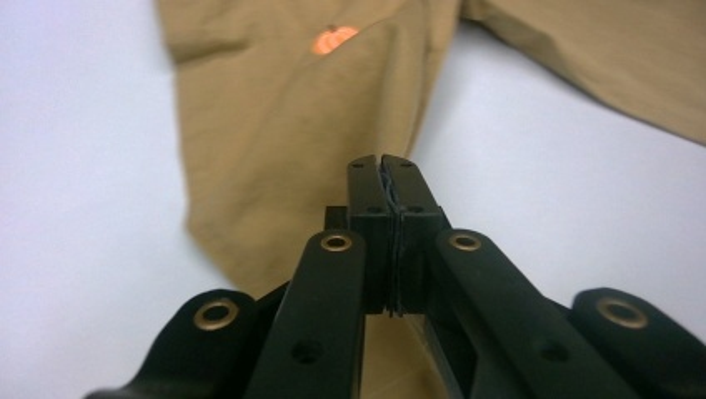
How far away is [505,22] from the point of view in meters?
0.22

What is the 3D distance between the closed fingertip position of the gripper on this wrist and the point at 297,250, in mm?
61

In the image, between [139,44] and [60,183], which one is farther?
[139,44]

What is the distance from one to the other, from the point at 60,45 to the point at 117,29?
0.03 meters

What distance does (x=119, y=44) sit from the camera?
208mm

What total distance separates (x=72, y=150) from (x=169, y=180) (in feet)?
0.17

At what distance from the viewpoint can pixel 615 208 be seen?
18.3cm

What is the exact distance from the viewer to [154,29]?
8.42 inches

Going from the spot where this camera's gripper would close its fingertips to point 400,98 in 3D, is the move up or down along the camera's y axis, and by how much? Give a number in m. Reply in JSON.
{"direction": "up", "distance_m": 0.049}

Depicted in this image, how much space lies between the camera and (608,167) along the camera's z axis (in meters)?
0.19

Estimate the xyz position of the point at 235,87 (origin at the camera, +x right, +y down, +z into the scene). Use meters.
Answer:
(-0.065, -0.062, 0.199)

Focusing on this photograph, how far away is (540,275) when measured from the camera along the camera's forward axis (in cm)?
16.6

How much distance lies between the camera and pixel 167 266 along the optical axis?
15.7 cm

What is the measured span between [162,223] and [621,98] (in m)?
0.26

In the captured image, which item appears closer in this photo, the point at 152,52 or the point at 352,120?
the point at 352,120

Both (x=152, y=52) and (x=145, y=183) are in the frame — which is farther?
(x=152, y=52)

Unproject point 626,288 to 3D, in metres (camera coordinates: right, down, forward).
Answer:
(0.127, 0.041, 0.166)

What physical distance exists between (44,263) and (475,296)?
0.591 feet

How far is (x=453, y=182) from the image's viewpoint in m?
0.18

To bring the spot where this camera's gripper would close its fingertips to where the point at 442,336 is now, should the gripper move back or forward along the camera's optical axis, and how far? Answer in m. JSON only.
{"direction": "back", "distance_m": 0.036}

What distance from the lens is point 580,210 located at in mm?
181

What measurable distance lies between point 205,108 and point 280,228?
3.28 inches

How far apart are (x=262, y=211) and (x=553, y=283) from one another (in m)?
0.14

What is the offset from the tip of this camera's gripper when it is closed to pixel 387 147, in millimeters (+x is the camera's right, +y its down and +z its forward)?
(5, -26, 52)

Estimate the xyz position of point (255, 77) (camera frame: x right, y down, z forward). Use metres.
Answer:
(-0.055, -0.069, 0.202)
